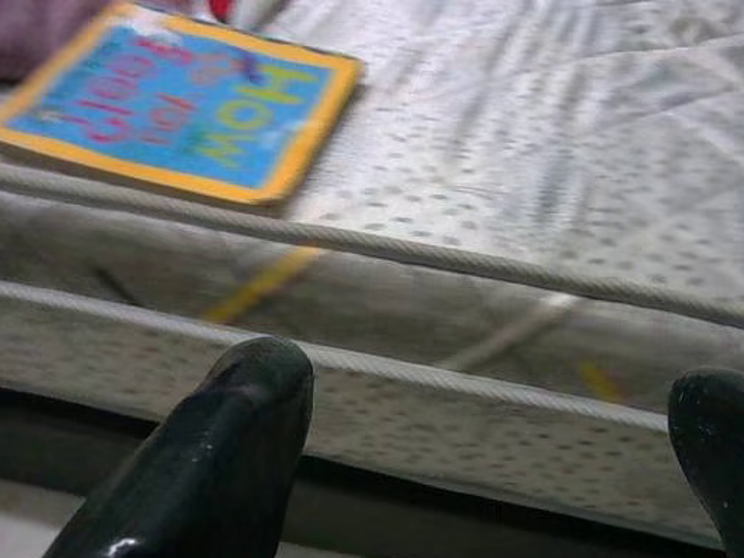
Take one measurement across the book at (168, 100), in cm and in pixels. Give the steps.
Actual size ≈ 18.8 cm
Opposite edges: (39, 68), (323, 139)
Size in pixels = √((323 - 39)² + (139 - 68)²) = 293 px
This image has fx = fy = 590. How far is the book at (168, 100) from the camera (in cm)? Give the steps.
Depth = focal length × actual size / size in pixels = 590 × 18.8 / 293 = 37.9 cm
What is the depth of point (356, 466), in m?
0.46
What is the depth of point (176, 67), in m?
0.40
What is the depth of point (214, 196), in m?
0.34
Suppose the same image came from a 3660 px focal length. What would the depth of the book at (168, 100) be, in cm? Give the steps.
Depth = focal length × actual size / size in pixels = 3660 × 18.8 / 293 = 234.8 cm
